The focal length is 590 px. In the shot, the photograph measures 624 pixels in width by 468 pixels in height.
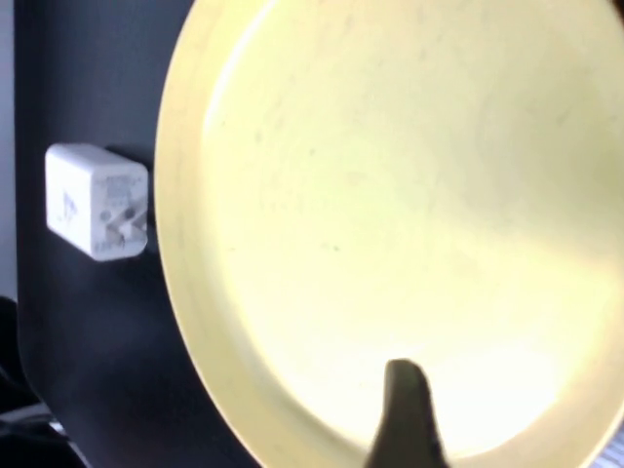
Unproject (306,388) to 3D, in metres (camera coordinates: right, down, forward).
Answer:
(-0.001, 0.056, 0.234)

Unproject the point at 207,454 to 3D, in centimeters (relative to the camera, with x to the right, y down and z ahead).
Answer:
(-5.1, 10.4, 29.7)

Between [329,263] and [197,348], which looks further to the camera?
[197,348]

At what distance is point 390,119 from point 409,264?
4.6cm

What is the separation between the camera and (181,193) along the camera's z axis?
0.818 feet

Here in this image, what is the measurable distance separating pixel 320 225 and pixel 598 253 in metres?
0.10

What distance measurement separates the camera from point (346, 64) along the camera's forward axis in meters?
0.20

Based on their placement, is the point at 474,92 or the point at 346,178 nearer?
the point at 474,92

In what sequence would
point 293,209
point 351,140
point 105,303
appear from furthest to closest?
1. point 105,303
2. point 293,209
3. point 351,140

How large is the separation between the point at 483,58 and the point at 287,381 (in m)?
0.14

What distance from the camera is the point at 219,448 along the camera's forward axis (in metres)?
0.29

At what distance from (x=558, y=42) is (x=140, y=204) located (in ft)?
0.69

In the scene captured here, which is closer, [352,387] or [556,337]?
[556,337]

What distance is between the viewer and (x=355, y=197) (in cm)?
20.1

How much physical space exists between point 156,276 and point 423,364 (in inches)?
6.49

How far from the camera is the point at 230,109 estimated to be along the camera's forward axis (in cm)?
23.3

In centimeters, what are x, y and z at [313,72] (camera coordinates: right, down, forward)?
(0.1, -6.1, 20.6)

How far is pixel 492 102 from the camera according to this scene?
16.2 centimetres

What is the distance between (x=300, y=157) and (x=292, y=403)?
0.10m

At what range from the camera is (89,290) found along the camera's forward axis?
1.200 ft

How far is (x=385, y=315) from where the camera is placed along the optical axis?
0.20 m

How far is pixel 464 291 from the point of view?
0.578ft

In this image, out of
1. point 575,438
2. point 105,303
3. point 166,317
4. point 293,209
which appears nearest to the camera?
point 575,438
